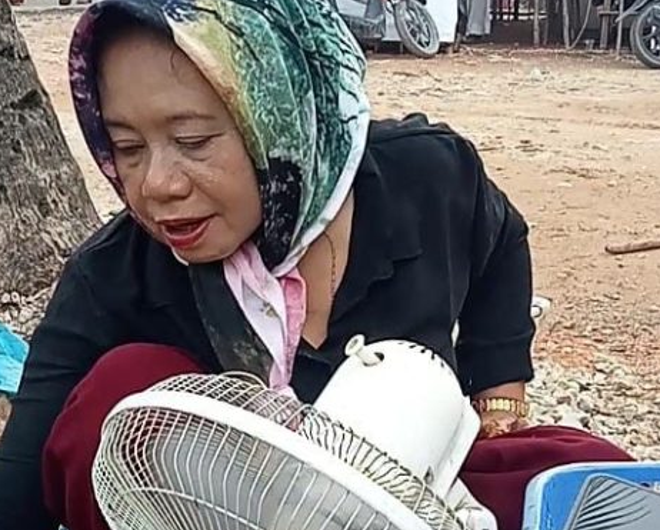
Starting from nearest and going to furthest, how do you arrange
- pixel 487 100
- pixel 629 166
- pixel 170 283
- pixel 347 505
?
pixel 347 505 → pixel 170 283 → pixel 629 166 → pixel 487 100

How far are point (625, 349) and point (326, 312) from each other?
223cm

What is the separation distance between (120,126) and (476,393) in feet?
2.73

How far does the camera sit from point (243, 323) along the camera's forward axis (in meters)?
1.92

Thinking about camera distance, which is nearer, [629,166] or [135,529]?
[135,529]

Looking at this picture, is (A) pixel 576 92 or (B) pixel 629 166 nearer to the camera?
(B) pixel 629 166

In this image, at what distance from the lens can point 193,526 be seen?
54.1 inches

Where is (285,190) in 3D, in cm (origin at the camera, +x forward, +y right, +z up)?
(184, -6, 9)

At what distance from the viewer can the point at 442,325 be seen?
6.85ft

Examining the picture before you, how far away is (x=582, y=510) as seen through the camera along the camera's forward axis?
3.56 ft

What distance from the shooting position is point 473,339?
7.52 feet

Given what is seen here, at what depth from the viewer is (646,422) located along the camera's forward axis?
3.53 m

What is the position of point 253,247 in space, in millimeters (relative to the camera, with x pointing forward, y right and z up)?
(1912, -101, 23)

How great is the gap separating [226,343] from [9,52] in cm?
212

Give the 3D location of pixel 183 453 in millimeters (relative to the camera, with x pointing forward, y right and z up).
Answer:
(1339, -137, -176)

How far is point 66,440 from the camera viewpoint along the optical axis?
1797mm

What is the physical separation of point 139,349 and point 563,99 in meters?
7.62

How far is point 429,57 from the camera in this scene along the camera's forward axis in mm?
11462

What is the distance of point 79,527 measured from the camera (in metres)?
1.89

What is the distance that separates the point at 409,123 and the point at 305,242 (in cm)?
38

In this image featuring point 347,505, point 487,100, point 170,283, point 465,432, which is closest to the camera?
point 347,505

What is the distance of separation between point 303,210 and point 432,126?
1.41ft

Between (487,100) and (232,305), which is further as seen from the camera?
(487,100)
